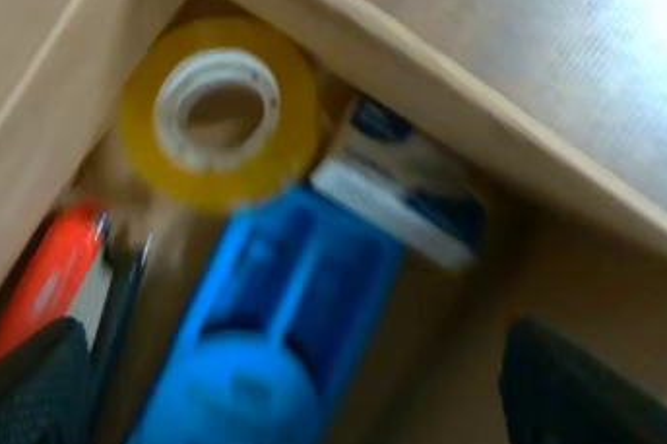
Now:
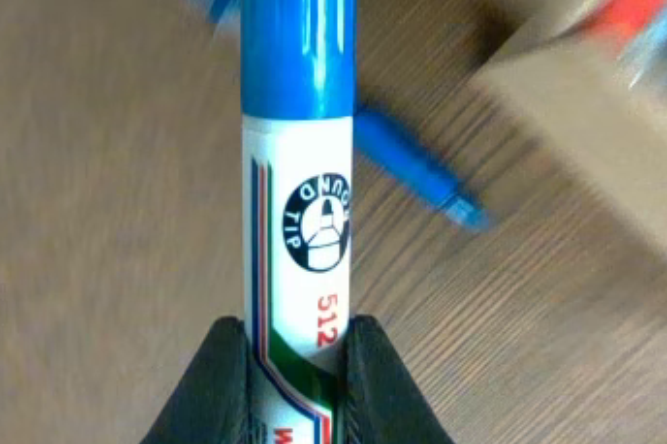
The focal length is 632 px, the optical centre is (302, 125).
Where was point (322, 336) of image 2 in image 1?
moved
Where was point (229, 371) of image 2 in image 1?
on the gripper
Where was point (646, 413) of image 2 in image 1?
out of view
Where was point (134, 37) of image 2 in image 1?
out of view
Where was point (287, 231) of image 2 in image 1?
out of view
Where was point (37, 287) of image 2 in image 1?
out of view
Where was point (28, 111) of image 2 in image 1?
out of view
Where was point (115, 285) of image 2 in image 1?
out of view
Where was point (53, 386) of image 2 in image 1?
out of view
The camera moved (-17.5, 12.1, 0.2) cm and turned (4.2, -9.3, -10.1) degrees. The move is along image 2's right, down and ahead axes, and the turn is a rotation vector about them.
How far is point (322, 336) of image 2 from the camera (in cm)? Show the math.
In image 1: it moved, so can't triangulate
Estimated depth ≈ 8.1 cm
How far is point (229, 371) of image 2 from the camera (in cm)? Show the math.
In image 1: it moves with the camera, so can't triangulate
Estimated depth ≈ 7.5 cm
